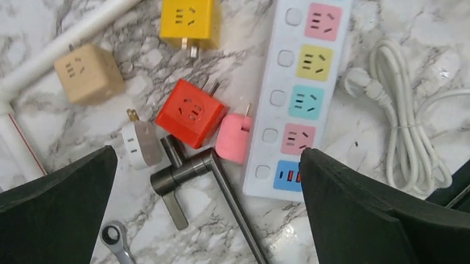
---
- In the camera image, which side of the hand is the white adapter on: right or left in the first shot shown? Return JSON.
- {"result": "left"}
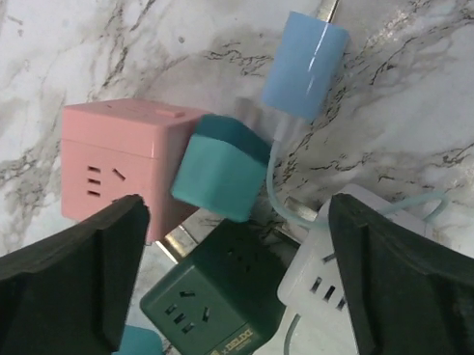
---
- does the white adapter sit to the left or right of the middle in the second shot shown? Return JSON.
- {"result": "right"}
